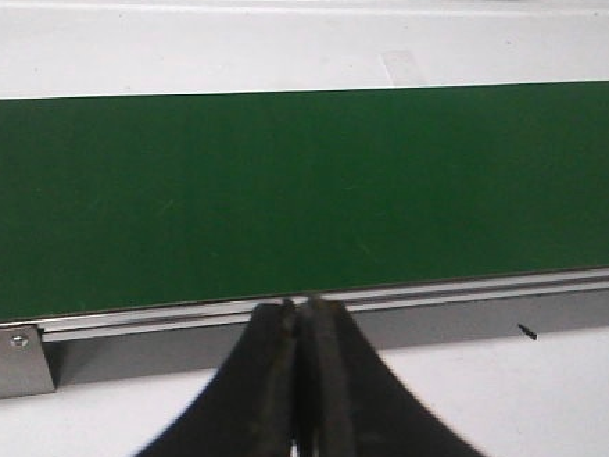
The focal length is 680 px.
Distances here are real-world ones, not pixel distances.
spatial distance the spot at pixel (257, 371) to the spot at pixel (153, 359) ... 30.6 centimetres
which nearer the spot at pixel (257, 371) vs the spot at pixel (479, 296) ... the spot at pixel (257, 371)
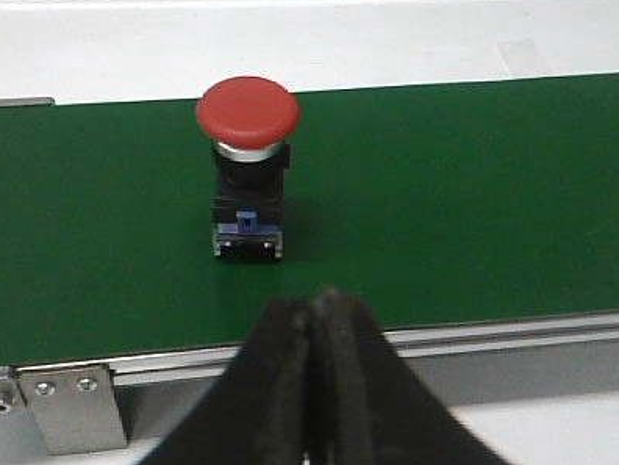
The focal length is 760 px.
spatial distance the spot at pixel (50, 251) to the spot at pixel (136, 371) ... 6.7 centimetres
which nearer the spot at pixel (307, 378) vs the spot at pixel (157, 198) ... the spot at pixel (307, 378)
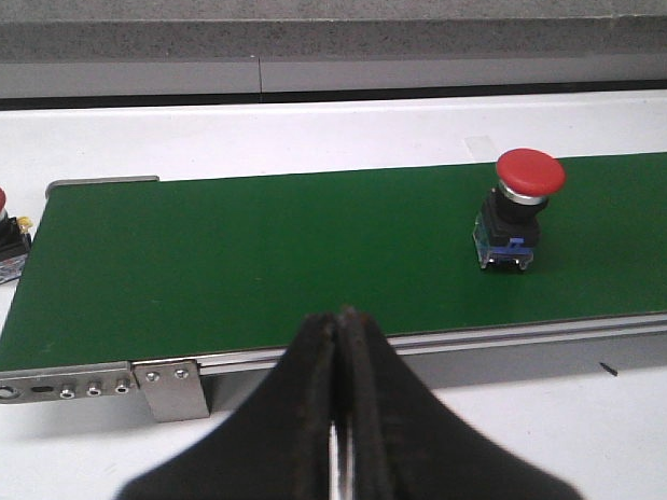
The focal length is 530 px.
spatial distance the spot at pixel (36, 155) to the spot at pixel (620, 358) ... 53.1 centimetres
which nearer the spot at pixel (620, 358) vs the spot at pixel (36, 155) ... the spot at pixel (620, 358)
